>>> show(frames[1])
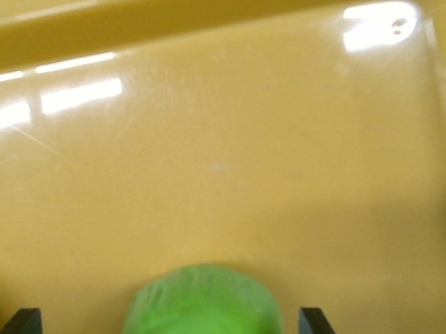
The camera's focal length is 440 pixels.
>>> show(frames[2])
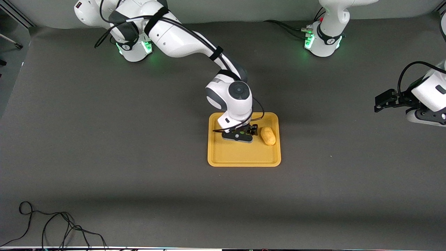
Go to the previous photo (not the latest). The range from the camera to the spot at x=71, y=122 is 206 mm.
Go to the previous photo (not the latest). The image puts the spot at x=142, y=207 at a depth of 207 mm.
